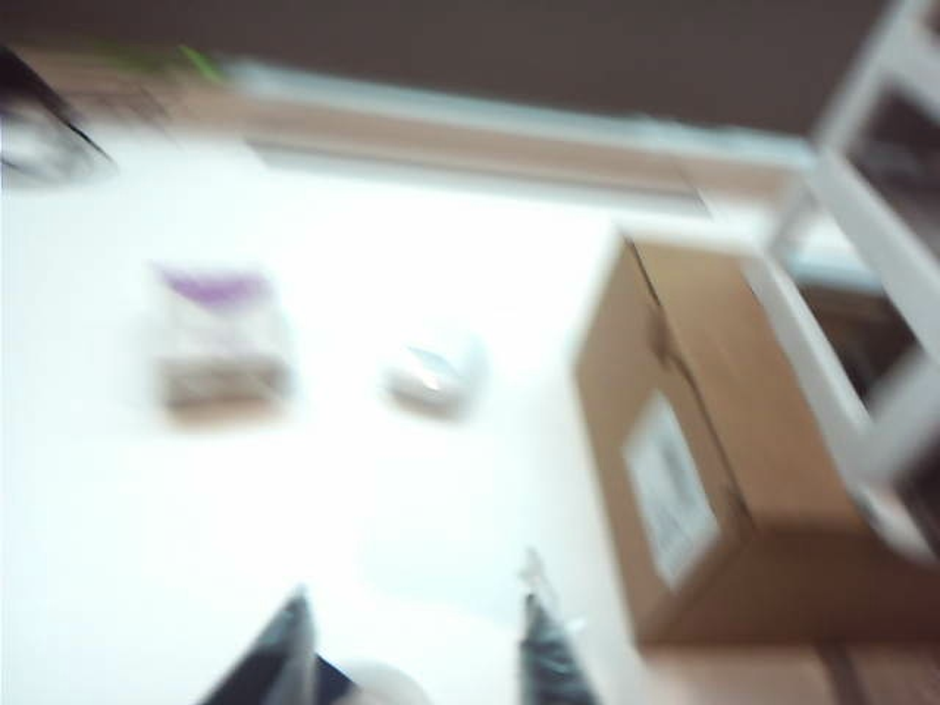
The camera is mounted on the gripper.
the brown cardboard box seen at (761,551) left or right of hand: Right
forward distance from the fingertips along the approach axis to the brown cardboard box seen at (761,551): 0.088 metres
